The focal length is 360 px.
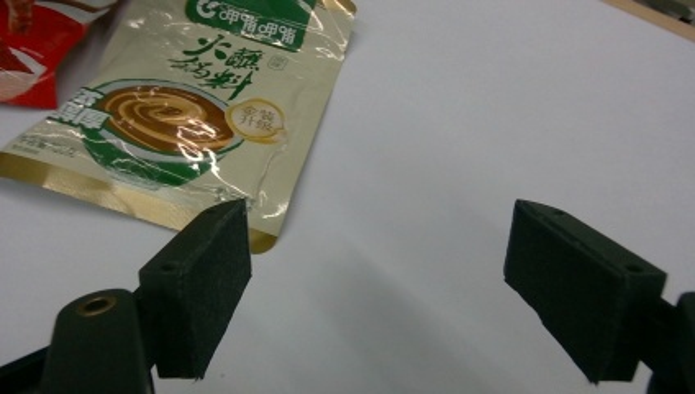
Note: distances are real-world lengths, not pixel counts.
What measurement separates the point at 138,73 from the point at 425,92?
15.4cm

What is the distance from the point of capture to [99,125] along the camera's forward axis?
0.15m

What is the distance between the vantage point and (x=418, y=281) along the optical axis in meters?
0.14

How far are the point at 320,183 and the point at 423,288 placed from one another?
66 millimetres

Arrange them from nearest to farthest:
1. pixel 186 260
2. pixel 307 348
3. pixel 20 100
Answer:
pixel 186 260
pixel 307 348
pixel 20 100

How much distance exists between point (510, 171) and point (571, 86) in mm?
99

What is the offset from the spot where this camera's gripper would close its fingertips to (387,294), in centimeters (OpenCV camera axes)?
(0.7, 3.2, 2.9)

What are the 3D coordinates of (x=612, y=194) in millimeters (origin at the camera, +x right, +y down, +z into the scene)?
(138, -1, 184)

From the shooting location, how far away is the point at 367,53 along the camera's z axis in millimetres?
228

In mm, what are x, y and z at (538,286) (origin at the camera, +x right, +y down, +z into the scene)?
(46, 22, 86)

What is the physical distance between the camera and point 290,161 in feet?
0.54

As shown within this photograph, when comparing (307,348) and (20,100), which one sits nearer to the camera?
(307,348)

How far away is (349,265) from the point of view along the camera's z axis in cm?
14.6

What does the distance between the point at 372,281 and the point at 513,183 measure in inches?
3.65

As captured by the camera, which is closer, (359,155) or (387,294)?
(387,294)

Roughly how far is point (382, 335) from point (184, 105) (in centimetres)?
13.1

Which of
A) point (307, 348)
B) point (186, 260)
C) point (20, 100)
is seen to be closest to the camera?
point (186, 260)

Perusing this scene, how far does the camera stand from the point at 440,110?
0.20m

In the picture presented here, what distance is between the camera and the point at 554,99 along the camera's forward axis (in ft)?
0.73

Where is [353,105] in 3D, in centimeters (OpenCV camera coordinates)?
(0.4, -5.1, 19.9)

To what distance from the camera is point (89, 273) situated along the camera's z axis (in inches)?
5.22

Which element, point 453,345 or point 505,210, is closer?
point 453,345

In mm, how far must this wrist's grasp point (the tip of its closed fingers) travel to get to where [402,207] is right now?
55

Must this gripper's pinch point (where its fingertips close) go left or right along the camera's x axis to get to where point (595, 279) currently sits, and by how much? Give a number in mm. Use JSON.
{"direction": "right", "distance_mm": 40}

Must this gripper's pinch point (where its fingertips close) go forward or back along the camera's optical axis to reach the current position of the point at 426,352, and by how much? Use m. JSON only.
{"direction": "forward", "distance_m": 0.018}

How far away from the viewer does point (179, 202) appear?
145 millimetres

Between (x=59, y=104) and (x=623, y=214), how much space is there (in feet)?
0.95
